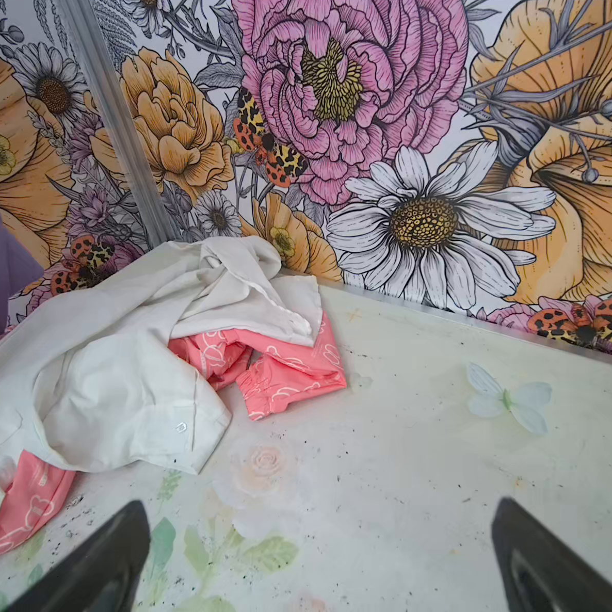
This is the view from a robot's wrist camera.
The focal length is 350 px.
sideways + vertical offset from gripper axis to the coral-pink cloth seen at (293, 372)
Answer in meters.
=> 0.030 metres left and 0.174 metres down
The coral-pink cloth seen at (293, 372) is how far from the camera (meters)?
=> about 0.454 metres
